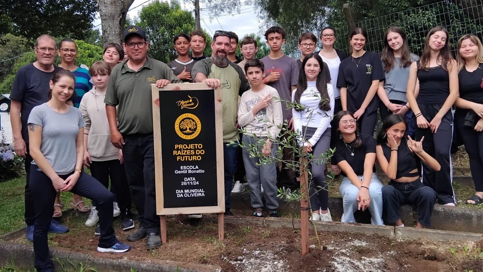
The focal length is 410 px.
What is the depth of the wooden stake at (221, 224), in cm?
396.7
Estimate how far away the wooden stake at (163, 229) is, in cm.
396.5
